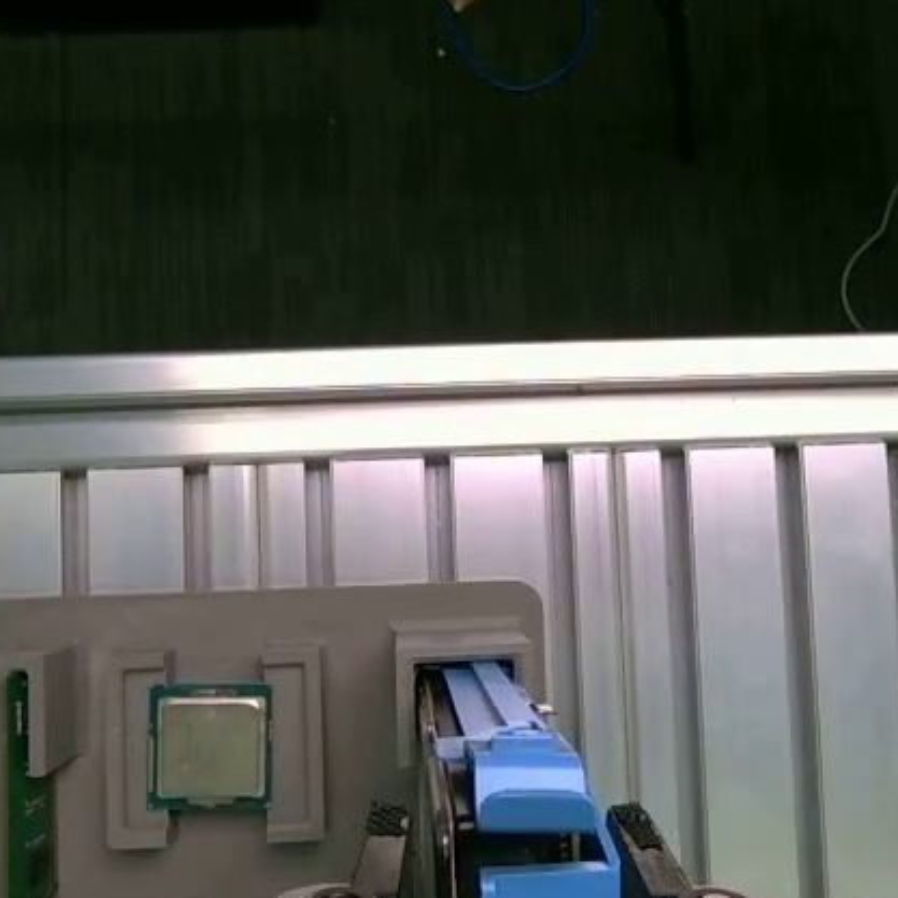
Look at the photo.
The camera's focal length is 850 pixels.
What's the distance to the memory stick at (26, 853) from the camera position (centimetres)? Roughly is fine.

Looks like 24 cm.

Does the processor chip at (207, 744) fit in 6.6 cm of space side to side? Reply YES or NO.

YES

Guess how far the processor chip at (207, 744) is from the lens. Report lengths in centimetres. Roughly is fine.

Roughly 25 cm from the viewpoint.

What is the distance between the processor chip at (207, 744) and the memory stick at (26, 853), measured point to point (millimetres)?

~59 mm

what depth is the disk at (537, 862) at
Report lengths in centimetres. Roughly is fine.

That's 13 cm.

